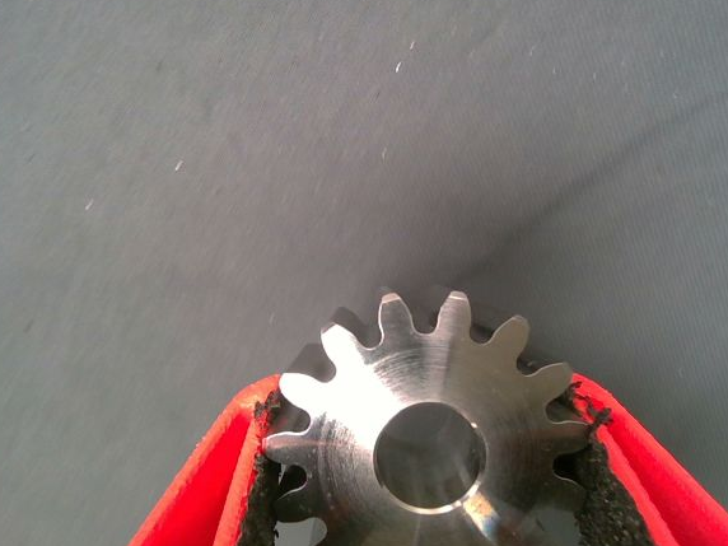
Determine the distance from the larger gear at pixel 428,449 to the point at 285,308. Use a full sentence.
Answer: The 3D distance between the larger gear at pixel 428,449 and the point at 285,308 comes to 3.3 inches.
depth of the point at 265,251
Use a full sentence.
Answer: The image puts the point at 265,251 at a depth of 5.8 inches.
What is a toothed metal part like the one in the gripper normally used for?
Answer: Passing turning motion between machine parts
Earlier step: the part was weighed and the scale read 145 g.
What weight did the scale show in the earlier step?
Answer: The scale showed 145 g.
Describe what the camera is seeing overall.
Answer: A shiny metal gear with a round hole through its middle is held between two red gripper fingers with rough black padding. Behind it is a plain grey surface with a few small pale specks and some soft shadows.
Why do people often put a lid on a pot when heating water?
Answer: A lid keeps the heat in, so the water boils sooner.
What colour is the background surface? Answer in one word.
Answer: Grey
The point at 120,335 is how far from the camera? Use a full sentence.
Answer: The point at 120,335 is at a depth of 6.2 inches.
